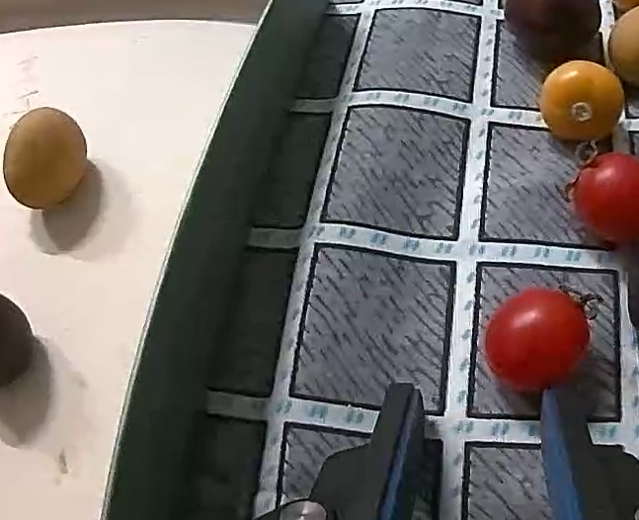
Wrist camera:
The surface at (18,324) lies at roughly 14 centimetres from the camera.
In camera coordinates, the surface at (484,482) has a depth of 12 centimetres.
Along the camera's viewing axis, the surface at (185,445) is 13 centimetres out.
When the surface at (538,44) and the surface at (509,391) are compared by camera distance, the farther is the surface at (538,44).
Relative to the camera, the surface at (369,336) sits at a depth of 14 centimetres.
